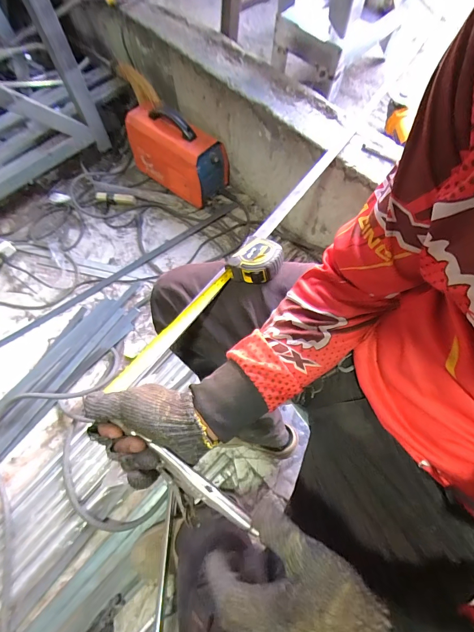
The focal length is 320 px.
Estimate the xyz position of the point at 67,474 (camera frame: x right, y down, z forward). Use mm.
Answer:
(-425, 395, 803)

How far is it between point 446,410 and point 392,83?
96.0 cm

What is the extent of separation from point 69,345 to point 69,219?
1.535ft

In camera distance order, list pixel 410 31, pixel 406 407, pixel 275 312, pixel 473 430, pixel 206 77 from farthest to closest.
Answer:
pixel 410 31 > pixel 206 77 > pixel 275 312 > pixel 406 407 > pixel 473 430

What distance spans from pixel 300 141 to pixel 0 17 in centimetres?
115.4

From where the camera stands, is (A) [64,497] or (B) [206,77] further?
(B) [206,77]

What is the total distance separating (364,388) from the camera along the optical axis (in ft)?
1.129

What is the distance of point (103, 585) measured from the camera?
73.3 centimetres

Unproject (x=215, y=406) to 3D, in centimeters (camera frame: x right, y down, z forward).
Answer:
(-2.2, 9.2, 32.6)

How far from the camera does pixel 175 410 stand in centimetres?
31.7

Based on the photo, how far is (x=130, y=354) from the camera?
94.2cm

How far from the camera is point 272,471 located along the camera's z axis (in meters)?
0.818

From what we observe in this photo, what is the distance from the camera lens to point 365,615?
0.803 ft

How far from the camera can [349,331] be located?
0.343m

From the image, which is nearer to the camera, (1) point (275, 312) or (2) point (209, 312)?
(1) point (275, 312)

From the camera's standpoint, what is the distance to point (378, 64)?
41.18 inches

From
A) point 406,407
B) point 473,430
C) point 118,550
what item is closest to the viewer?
point 473,430

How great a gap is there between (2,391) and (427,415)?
1065 millimetres

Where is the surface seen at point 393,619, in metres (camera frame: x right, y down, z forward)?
(0.119, 0.229, 0.243)

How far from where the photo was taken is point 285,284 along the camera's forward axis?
463mm

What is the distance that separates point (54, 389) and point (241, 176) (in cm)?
86.6

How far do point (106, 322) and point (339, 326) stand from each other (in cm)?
80.7

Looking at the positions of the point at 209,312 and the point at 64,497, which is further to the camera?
the point at 64,497
